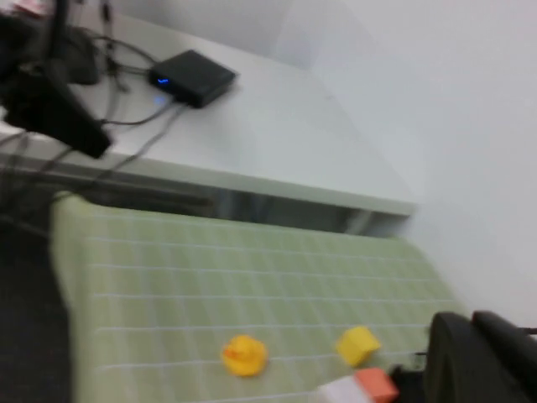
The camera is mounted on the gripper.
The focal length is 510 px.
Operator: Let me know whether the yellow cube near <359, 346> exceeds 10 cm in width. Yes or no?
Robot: No.
